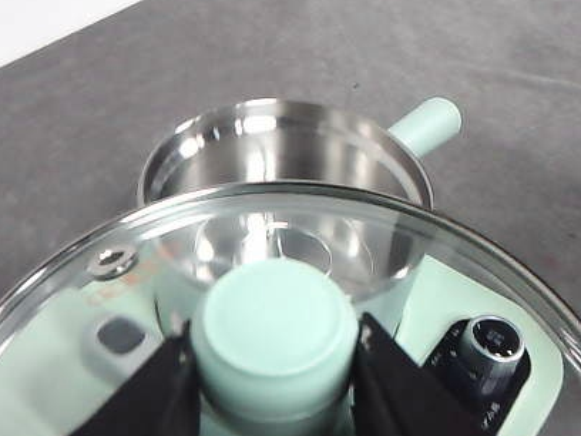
For the surface at column 487, row 364 versus the surface at column 500, row 4, closer to the camera is the surface at column 487, row 364.
The range from the camera to the surface at column 490, row 14 is 30.0 inches.
The camera's distance to the surface at column 556, row 99 comes out to 25.8 inches.
The nearer to the camera, of the surface at column 103, row 44 and the surface at column 456, row 157, is the surface at column 456, row 157.
Measured point to point, the surface at column 103, row 44 and the surface at column 556, row 99 are 18.5 inches apart.
Going straight from the surface at column 487, row 364 to the surface at column 500, row 4 covers 21.9 inches.
From the lens, the surface at column 547, row 69 is about 27.2 inches away.
